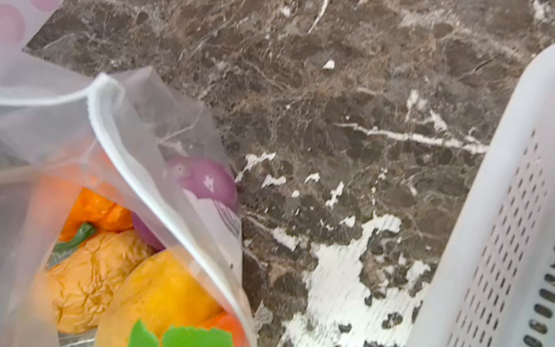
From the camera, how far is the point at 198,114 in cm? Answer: Approximately 39.8 cm
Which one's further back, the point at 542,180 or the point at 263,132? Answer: The point at 263,132
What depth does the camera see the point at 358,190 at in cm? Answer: Approximately 31.9 cm
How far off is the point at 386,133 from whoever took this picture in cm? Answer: Approximately 32.6 cm
